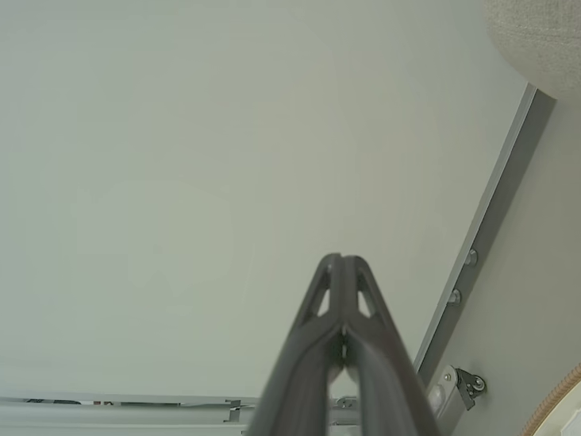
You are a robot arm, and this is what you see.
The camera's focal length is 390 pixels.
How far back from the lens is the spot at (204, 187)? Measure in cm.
Around 65.4 cm.

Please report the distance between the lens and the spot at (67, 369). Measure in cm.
Its depth is about 81.2 cm.

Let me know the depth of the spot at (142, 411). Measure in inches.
31.3 in, roughly.

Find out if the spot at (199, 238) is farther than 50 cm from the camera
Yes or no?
Yes

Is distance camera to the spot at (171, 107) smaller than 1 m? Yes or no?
Yes

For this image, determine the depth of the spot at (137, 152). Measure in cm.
Maybe 62.3 cm.

